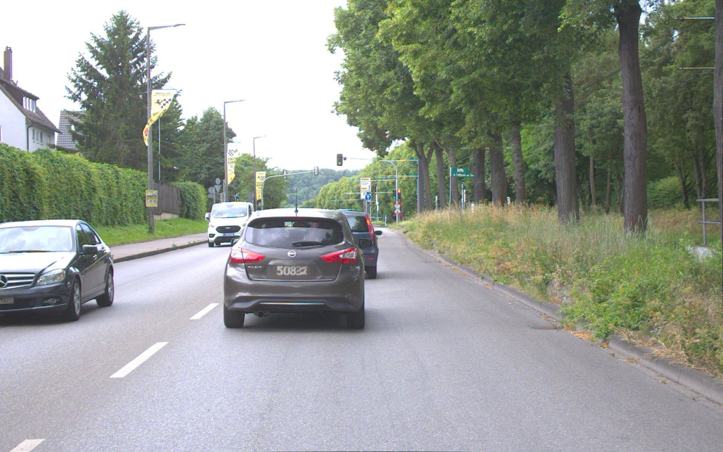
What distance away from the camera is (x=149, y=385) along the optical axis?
36.6 ft

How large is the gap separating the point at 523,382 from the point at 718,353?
5.62 feet

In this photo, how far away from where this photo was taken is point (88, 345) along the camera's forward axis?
14.9 meters

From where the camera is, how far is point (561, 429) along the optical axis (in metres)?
9.14

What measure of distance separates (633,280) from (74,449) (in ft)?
31.2

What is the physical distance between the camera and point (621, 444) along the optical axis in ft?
28.0

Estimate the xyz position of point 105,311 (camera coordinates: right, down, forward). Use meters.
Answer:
(-3.94, 1.39, 20.05)

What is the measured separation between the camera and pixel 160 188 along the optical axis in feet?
248

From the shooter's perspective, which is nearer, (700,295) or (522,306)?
(700,295)

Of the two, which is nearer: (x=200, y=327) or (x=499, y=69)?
(x=200, y=327)

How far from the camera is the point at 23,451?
323 inches

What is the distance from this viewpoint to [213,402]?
33.8 feet

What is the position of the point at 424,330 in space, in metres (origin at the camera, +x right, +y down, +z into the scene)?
(0.84, 1.37, 16.36)

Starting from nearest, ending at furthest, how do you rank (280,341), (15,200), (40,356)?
1. (40,356)
2. (280,341)
3. (15,200)

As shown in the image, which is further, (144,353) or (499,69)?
(499,69)

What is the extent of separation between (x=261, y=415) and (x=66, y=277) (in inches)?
366

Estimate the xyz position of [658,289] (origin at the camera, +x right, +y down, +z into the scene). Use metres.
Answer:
(3.43, 0.77, 14.81)

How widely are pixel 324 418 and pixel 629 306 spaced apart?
6.49 metres

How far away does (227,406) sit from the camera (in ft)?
32.7

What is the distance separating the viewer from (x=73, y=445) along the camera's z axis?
8.45 meters

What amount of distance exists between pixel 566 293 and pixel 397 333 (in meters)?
5.18

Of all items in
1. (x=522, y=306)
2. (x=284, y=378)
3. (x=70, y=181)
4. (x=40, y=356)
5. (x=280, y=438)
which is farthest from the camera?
(x=70, y=181)

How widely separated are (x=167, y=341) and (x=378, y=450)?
275 inches
